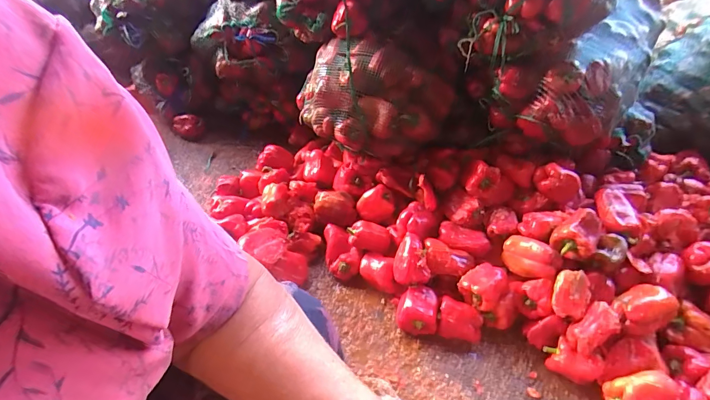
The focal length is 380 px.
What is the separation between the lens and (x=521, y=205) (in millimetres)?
992

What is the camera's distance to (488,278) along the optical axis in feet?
2.76

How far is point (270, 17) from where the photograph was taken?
3.732ft

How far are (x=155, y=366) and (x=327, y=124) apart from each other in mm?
820

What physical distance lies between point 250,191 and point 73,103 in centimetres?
97.2

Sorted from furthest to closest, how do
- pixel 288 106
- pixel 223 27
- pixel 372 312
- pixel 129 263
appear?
pixel 288 106, pixel 223 27, pixel 372 312, pixel 129 263

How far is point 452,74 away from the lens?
3.435ft

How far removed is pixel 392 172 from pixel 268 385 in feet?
2.61

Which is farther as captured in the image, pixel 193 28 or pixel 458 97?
pixel 193 28

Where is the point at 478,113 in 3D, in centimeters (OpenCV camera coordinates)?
(34.9, -24.5, 106.8)

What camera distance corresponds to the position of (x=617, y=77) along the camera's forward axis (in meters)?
0.99

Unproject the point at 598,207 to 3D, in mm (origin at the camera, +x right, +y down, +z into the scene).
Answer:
(601, 19, 933)

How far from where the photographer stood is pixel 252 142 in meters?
1.39

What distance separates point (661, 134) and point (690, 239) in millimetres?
589

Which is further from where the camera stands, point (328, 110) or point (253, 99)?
point (253, 99)

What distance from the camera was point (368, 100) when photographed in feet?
3.14

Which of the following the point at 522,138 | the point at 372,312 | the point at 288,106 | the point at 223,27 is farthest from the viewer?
the point at 288,106

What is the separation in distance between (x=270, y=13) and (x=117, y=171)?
111.1cm

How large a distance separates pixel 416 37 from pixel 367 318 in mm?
733

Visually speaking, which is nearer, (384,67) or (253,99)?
(384,67)

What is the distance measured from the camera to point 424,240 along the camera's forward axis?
3.025 ft

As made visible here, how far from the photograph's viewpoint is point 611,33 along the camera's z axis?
1.01 m

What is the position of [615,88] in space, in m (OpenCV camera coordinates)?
(0.668, -0.286, 0.969)
